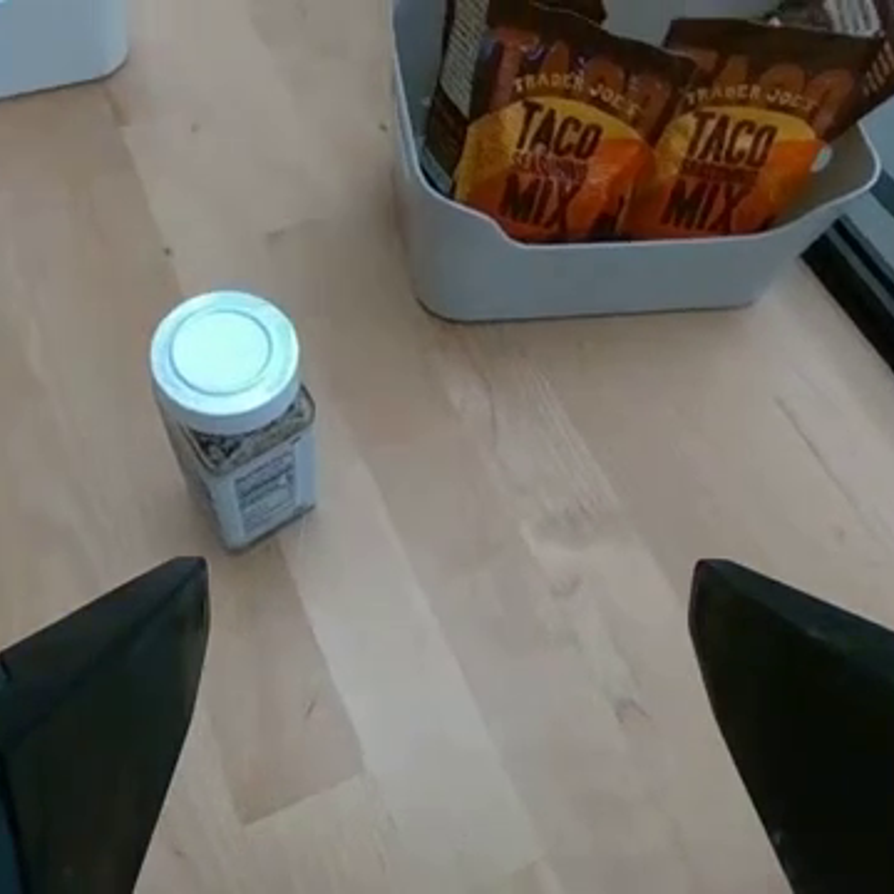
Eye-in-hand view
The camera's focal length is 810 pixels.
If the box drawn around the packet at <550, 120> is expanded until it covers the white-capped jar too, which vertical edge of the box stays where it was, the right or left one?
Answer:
right
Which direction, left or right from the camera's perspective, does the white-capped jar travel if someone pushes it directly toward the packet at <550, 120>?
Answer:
right
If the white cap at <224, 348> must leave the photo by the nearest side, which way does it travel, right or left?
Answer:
left
